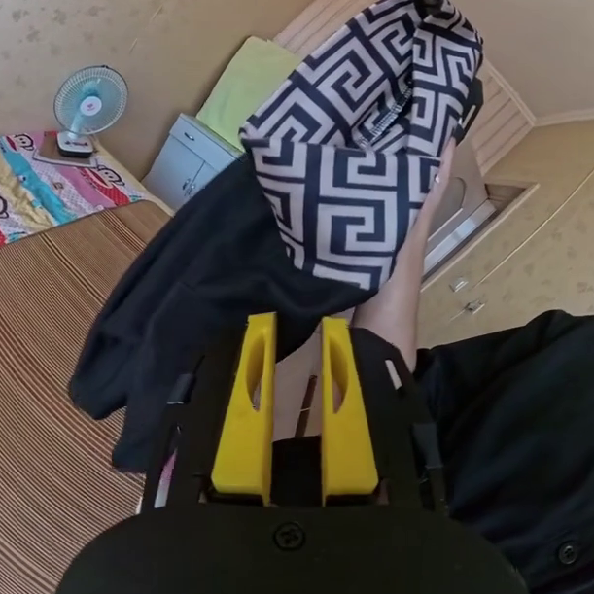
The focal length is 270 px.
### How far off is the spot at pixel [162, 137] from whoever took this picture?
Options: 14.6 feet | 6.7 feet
6.7 feet

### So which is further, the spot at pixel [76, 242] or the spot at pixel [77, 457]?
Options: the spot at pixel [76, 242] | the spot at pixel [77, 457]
the spot at pixel [76, 242]

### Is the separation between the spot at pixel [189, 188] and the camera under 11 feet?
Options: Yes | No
Yes

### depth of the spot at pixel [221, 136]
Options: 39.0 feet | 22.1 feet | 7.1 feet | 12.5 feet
7.1 feet

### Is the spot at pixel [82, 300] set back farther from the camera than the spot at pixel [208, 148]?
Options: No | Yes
No

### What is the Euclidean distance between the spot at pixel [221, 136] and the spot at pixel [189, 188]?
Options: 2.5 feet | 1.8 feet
1.8 feet

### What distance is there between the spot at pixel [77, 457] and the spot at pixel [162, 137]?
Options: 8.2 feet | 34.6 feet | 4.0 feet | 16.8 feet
8.2 feet

